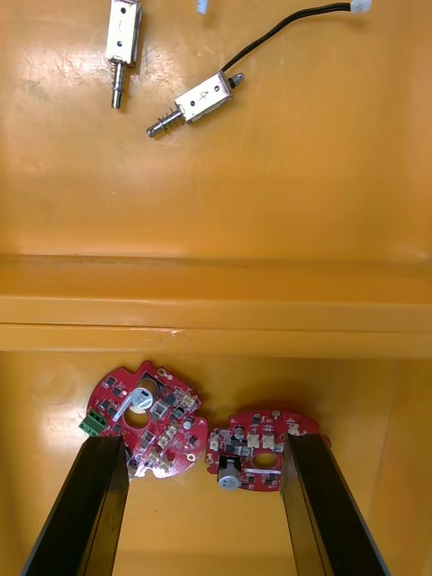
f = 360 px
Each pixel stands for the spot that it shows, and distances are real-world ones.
- Now find how far pixel (76, 223) is from pixel (399, 217).
- 20.5 centimetres
- Distance, pixel (142, 113) to pixel (85, 53)?
- 4.4 centimetres
- Going by depth from the camera, is pixel (178, 351) the nearer one relative to pixel (191, 238)? (Y/N)
- Y
- How far is pixel (191, 238) located from pixel (178, 351)?
- 7.9 centimetres
